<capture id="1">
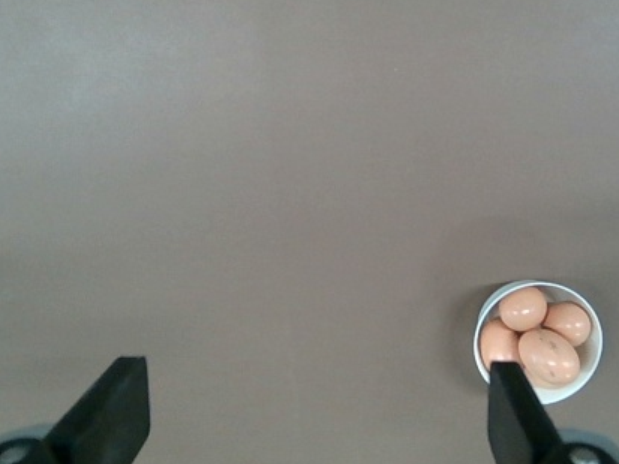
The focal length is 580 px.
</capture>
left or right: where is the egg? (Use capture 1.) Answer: right
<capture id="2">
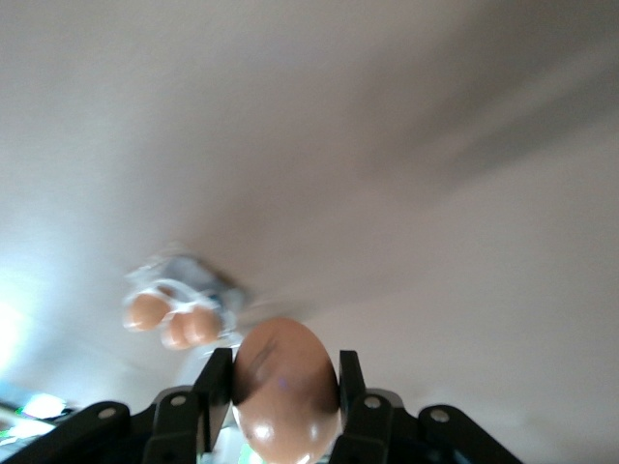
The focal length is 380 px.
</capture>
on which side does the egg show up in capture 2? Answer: left
